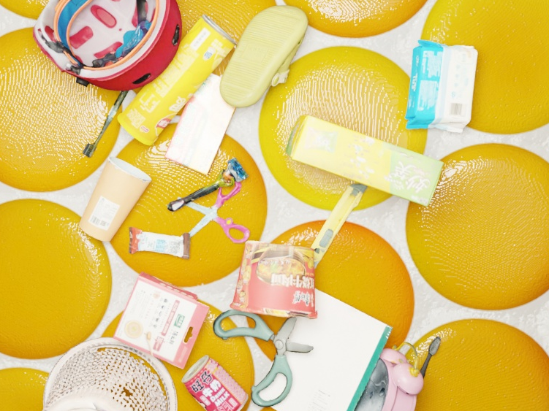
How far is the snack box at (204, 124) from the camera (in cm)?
108.8
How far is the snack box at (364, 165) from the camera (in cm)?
101.3
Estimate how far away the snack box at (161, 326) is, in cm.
109.8
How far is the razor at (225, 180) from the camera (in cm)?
108.1
